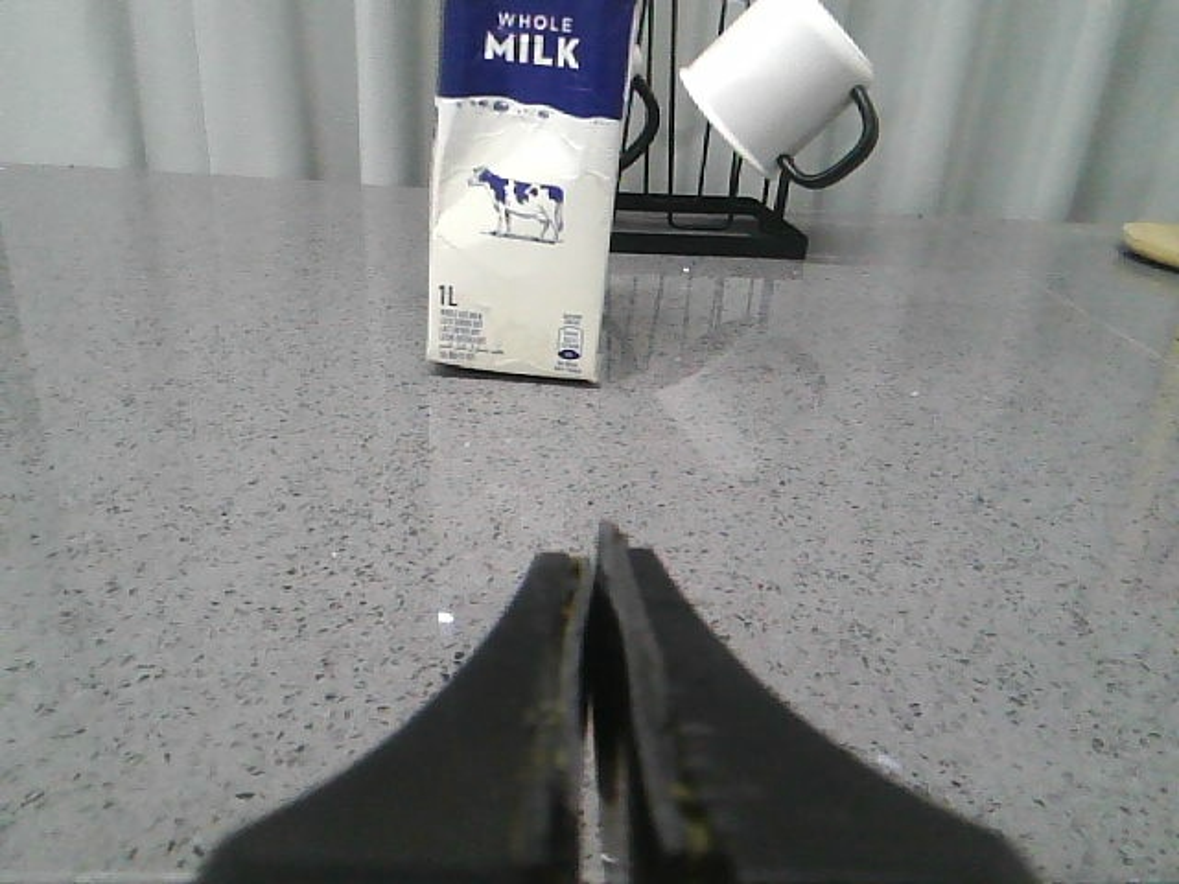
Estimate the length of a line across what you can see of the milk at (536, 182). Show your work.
Real size ≈ 7.1 cm
Opposite edges: (432, 172), (613, 191)
Apparent size = √((613 − 432)² + (191 − 172)²) = 182 px
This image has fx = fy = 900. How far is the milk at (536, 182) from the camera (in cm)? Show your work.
Distance from the camera = focal length × real size / apparent size = 900 × 7.1 / 182 = 35.1 cm
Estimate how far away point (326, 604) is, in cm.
24.3
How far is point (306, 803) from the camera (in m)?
0.062
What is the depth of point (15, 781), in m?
0.185
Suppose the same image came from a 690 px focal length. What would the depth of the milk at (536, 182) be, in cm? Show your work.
Distance from the camera = focal length × real size / apparent size = 690 × 7.1 / 182 = 26.9 cm
